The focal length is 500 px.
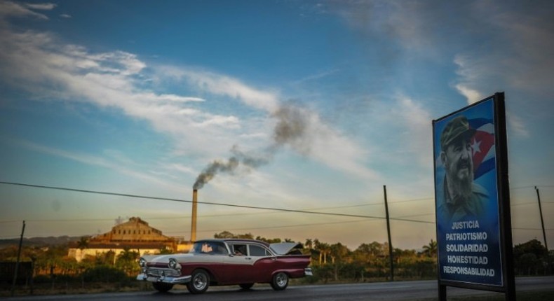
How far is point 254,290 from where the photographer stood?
63.8ft

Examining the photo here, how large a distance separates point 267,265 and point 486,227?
11.7m

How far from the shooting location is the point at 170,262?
647 inches

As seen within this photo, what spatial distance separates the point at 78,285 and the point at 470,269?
28.1 metres

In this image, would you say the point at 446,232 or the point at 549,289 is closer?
the point at 446,232

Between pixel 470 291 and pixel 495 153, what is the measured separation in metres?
14.6

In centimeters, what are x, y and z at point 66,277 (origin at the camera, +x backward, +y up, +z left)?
(-3434, -873, 1446)

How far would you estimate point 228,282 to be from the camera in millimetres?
17906

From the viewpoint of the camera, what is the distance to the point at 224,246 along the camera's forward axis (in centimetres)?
1812

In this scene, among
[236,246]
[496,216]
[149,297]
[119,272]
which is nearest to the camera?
[496,216]

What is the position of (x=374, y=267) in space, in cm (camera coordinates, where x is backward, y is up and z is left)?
(-5416, -1263, -1058)

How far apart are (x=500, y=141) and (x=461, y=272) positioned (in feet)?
8.29

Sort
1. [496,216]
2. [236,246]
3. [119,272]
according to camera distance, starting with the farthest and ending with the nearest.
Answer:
1. [119,272]
2. [236,246]
3. [496,216]

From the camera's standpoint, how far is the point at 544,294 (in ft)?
55.9

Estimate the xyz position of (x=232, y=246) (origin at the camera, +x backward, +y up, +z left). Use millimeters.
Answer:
(-18406, -3520, 1637)

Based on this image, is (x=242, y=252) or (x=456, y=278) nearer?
(x=456, y=278)

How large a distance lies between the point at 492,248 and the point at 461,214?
3.01 ft

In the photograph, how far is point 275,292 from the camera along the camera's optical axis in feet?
58.1

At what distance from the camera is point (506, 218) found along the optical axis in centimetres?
812

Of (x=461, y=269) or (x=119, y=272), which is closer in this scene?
(x=461, y=269)

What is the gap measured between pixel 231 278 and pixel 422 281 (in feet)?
57.5

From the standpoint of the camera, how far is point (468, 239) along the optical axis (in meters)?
8.94

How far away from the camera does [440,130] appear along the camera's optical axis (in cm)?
1008
